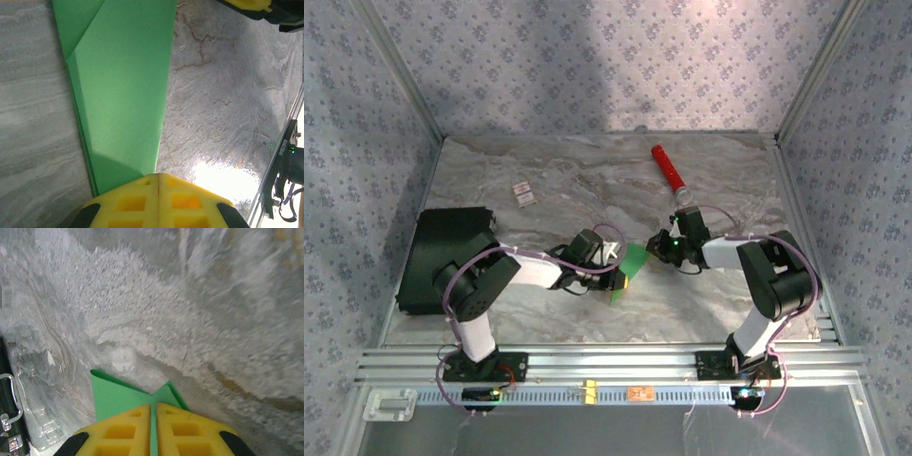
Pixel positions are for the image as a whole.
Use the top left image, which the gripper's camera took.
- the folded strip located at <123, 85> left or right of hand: left
